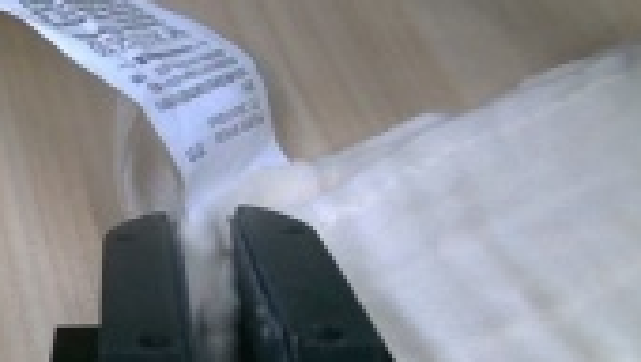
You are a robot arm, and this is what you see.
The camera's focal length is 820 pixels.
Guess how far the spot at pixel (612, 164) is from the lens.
13.2 cm

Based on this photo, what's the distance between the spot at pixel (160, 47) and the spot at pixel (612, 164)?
6.8 cm

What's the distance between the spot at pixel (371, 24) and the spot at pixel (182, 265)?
7.0 cm

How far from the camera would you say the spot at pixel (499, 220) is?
12.5 cm

